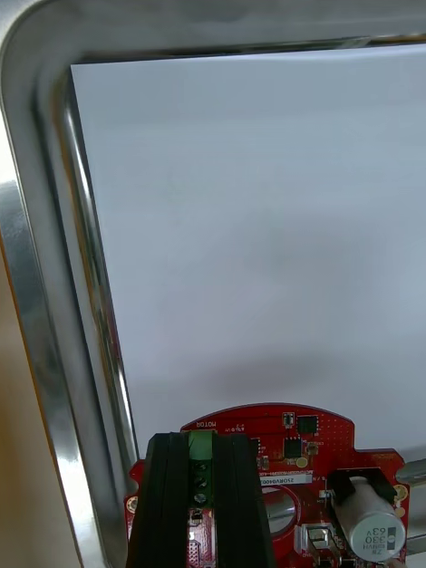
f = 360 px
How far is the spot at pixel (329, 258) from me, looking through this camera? 167 mm.
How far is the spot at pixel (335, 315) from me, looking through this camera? 174 mm.
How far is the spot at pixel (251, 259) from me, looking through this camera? 161 mm.
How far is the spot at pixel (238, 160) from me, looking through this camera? 150 mm.
